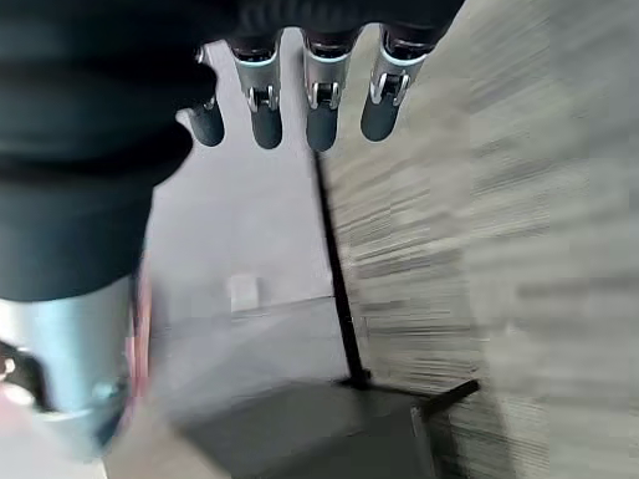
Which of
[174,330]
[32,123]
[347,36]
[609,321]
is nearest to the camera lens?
[32,123]

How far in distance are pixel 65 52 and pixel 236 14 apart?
0.033m

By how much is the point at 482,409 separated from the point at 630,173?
51.6 centimetres

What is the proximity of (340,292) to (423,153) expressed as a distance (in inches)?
16.00

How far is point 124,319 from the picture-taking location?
0.236 feet

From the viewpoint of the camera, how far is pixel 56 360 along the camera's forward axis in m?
0.064

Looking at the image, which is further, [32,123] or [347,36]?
[347,36]

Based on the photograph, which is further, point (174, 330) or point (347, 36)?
point (174, 330)

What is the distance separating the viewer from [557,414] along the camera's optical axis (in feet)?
2.429

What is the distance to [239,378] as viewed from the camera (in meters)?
0.895

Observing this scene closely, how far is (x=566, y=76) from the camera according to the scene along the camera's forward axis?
0.669 meters

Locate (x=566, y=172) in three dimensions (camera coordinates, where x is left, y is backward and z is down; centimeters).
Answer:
(-40.8, -68.4, -11.2)

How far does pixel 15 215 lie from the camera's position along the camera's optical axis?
0.047 m

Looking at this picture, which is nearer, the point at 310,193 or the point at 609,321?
the point at 609,321

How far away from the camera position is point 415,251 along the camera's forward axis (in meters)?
0.907

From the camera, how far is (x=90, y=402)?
0.236ft

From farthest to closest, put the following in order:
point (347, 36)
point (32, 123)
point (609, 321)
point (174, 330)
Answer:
1. point (174, 330)
2. point (609, 321)
3. point (347, 36)
4. point (32, 123)

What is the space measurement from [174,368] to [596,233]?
2.724 feet

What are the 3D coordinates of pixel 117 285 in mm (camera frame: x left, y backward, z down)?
(35, -66, 8)

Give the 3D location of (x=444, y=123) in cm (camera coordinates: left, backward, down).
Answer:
(-25.3, -82.2, -23.7)

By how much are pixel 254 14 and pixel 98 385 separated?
0.078 meters

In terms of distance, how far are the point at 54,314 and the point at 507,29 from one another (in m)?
0.853

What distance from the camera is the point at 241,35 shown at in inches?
3.51
